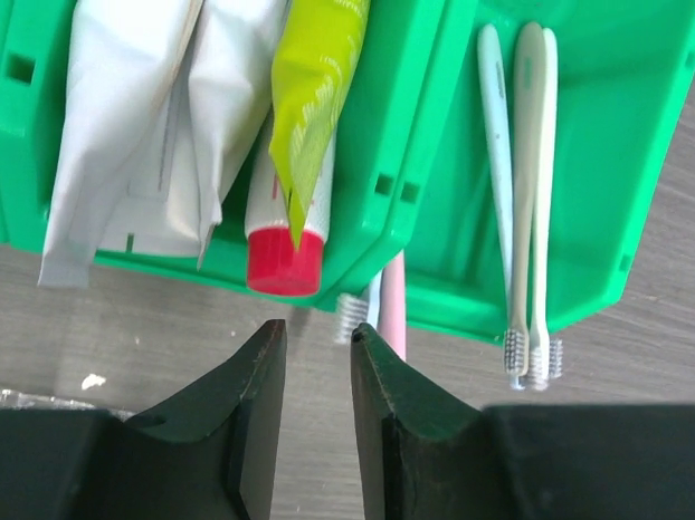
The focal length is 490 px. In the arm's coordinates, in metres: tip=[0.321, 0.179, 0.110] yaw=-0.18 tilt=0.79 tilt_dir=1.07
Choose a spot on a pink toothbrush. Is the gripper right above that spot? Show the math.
Pink toothbrush: at (393, 311)
Where the gripper would land: (258, 285)
Offset right in the image ≈ 0.042 m
Offset up in the image ≈ -0.002 m
Image right, in the arm's axes = (cos(yaw), sin(yaw)) = (cos(-0.18), sin(-0.18)) = (0.984, -0.179)
Image up, in the arm's axes = (-sin(yaw), cos(yaw)) = (0.179, 0.984)
Move = offset right × image right + offset up × image up = 0.042 × (0.984, -0.179) + (-0.002) × (0.179, 0.984) = (0.041, -0.009) m
Goal = tip + move = (0.321, 0.179) + (0.041, -0.009) = (0.362, 0.170) m
Distance to move = √(0.041² + (-0.009)²) = 0.042 m
Lined up (within 0.02 m)? 0.042 ≥ 0.02, so no
